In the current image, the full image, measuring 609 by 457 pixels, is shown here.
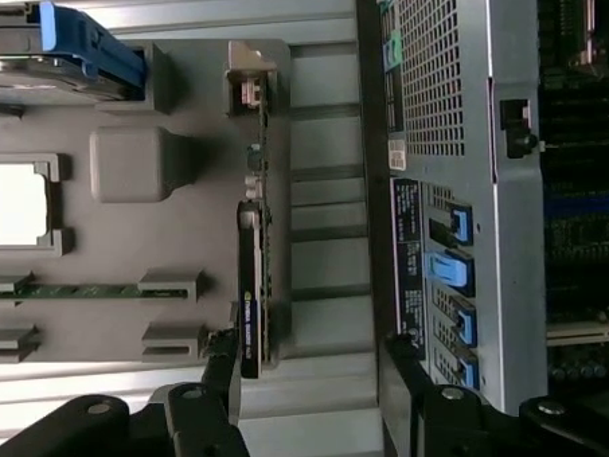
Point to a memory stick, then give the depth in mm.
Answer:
[75, 291], 326 mm

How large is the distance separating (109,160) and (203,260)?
15.7cm

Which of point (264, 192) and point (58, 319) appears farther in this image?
point (58, 319)

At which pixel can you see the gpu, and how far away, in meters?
[252,273], 0.270 meters

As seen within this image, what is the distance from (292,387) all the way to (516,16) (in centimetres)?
27.4

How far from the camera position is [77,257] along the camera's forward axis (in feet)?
1.106

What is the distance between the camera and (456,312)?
222 millimetres

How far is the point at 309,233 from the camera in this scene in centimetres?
35.1

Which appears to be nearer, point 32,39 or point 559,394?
point 32,39

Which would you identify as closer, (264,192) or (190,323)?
(264,192)

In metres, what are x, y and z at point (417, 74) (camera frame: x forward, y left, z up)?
(0.258, -0.055, 0.076)

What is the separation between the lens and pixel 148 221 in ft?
1.108

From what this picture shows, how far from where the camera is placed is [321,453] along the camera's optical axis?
374 millimetres

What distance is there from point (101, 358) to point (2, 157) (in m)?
0.143

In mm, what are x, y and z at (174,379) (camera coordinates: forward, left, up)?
(361, 89, -102)

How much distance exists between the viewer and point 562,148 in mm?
332

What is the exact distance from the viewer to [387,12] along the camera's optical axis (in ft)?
0.984

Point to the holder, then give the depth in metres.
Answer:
[123,96], 0.278 metres

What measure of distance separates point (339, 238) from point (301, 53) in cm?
12.3

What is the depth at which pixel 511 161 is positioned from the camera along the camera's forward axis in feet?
0.591
